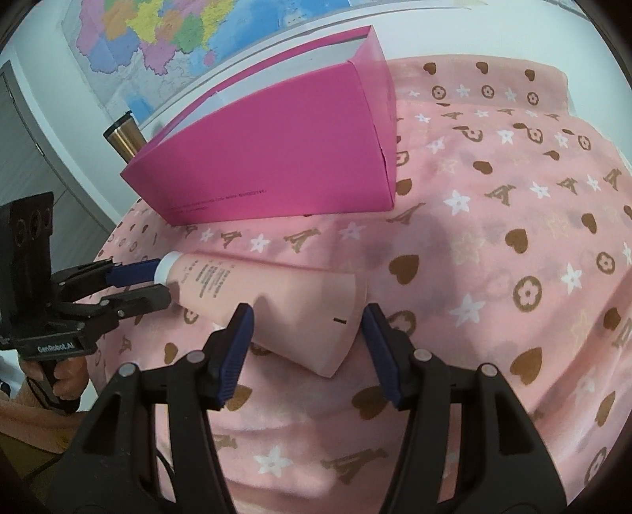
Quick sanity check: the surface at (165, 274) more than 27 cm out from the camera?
no
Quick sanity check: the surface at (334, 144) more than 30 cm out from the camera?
no
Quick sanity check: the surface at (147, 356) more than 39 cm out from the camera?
no
